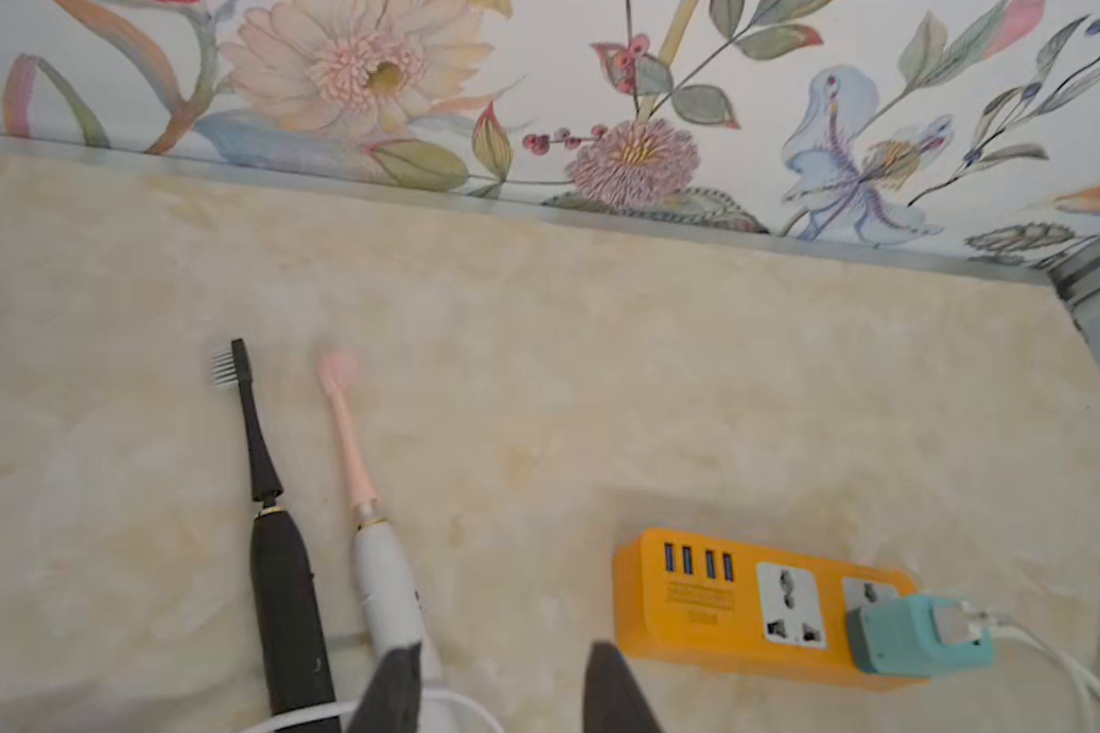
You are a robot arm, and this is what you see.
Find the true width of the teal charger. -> about 0.036 m
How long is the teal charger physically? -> about 0.058 m
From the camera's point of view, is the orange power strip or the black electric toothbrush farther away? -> the orange power strip
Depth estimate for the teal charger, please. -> about 0.308 m
